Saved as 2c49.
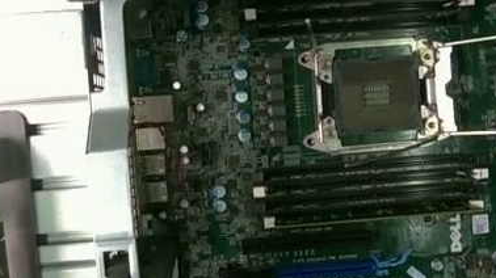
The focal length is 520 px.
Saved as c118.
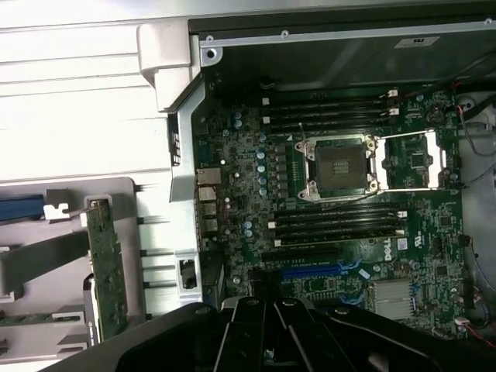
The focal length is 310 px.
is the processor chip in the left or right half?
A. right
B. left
A
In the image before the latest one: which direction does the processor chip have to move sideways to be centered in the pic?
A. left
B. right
A
